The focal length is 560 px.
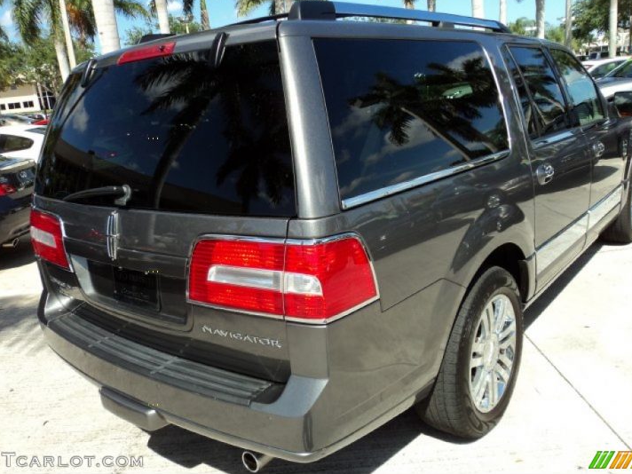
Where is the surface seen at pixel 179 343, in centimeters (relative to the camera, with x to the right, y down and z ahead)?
(-53, 42, 222)

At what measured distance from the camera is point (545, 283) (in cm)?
335

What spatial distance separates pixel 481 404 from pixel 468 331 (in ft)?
1.56

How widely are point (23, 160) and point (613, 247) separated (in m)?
6.43

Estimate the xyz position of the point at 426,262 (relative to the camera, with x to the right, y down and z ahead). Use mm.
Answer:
(430, 98, 2183)

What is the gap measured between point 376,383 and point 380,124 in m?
0.95

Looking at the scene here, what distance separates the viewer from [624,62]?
12672 mm

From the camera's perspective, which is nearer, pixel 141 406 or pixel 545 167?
pixel 141 406

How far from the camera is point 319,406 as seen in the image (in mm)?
1850

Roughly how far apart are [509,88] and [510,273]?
992 millimetres

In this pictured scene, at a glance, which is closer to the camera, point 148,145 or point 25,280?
point 148,145

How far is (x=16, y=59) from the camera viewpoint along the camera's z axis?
55.2 metres

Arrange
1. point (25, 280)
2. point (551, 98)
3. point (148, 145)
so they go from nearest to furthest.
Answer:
point (148, 145) → point (551, 98) → point (25, 280)

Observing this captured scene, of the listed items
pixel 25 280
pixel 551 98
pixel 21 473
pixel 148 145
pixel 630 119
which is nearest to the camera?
pixel 148 145

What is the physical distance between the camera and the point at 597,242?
5381mm

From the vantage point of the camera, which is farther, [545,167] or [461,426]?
[545,167]

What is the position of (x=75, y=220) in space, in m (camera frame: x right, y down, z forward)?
(-1.04, -0.07, 2.46)

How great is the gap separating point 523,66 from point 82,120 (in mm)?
2424

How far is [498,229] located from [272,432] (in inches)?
55.6

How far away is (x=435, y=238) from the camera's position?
7.31 feet

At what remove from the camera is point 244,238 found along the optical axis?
74.1 inches

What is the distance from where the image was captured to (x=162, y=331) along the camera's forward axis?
226cm

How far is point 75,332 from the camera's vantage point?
2606mm
